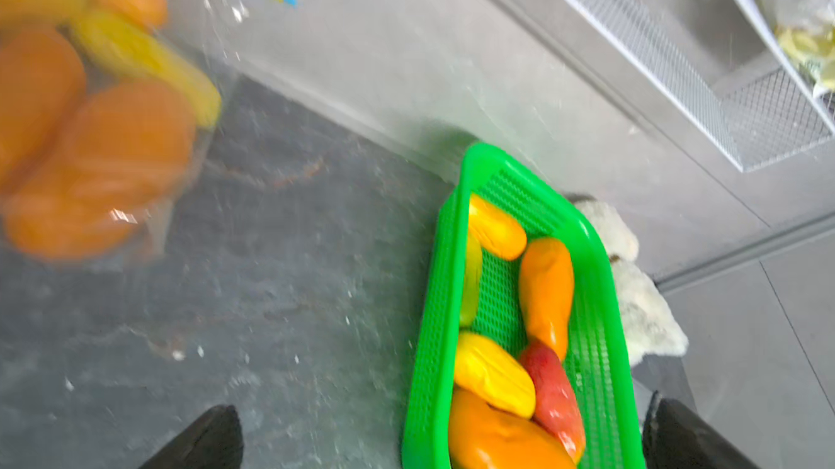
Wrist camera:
**what's the in-plane offset to the zip-top bag at (37, 112) from the tool tip's line
(in centimeters) Number only. Positive means right and down.**
[-23.5, -1.6]

**Determine the axial distance between the fingertips and the zip-top bag at (37, 112). (in centimeters) Number only.**
17.5

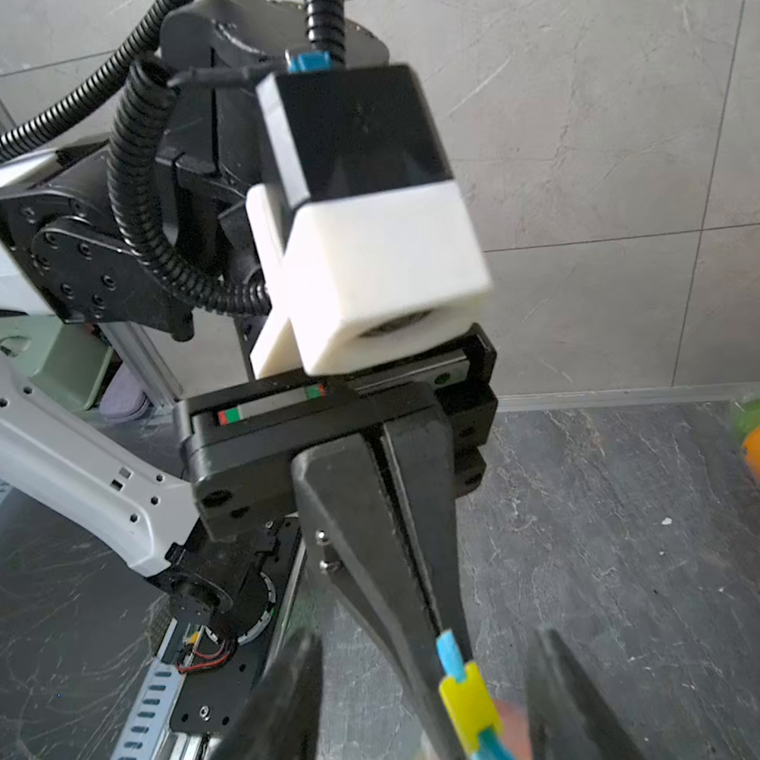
**what's the in-plane offset to the yellow slider at (468, 699) from the tool tip's line
(in centimeters) Number only. Count right and down as positive.**
[+0.8, +2.9]

**Determine the axial distance between the fingertips and the yellow slider at (468, 699). (in centimeters) Number only.**
0.9

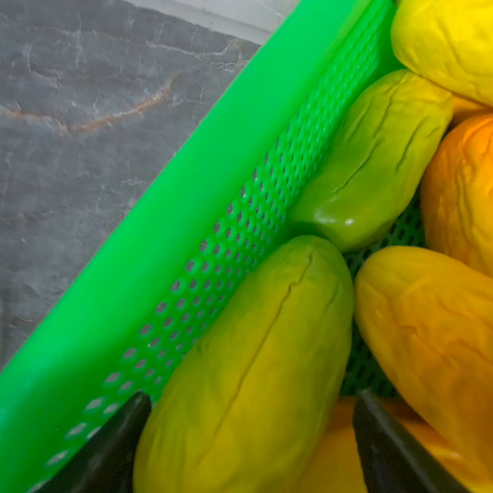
**what's the in-plane offset to the green-yellow mango at (254, 342) from the tool tip's line
(in centimeters) Number only. Positive means right and down.**
[-0.2, -2.7]

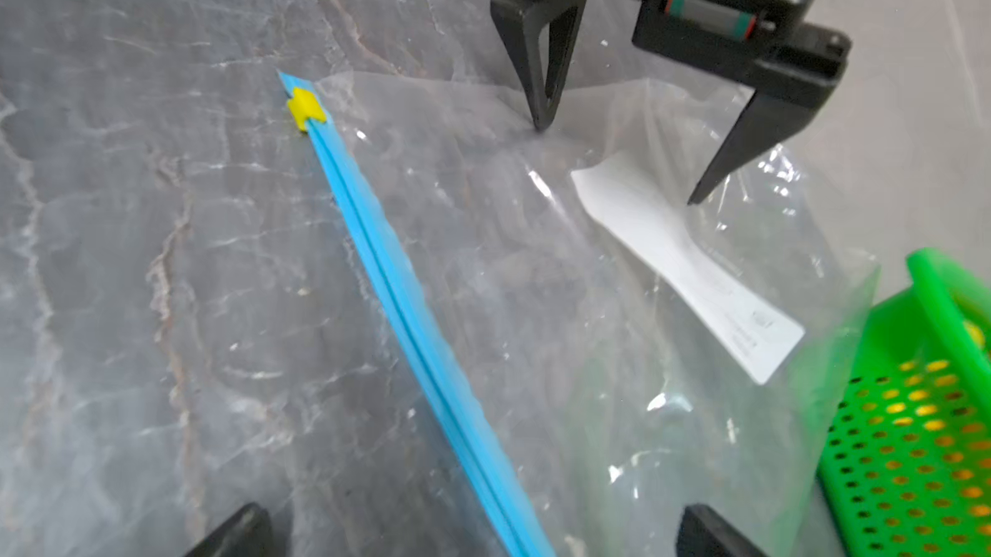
**what's the in-plane offset to the yellow slider at (305, 108) from the tool tip's line
(in centimeters) Number only. Count right and down as positive.**
[-7.2, -7.1]

